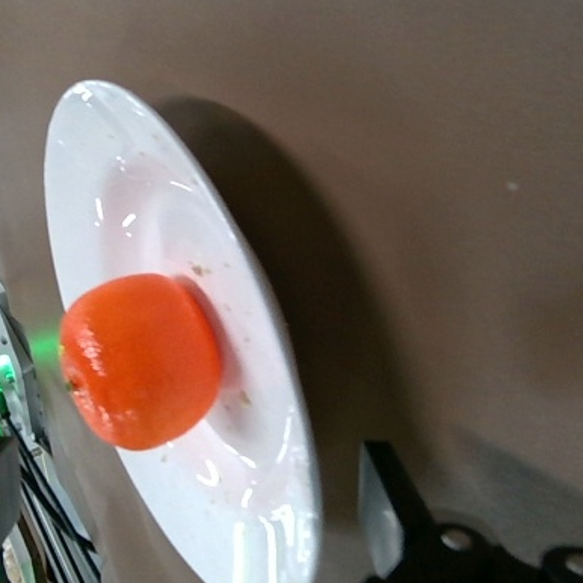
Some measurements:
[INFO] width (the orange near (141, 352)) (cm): 5
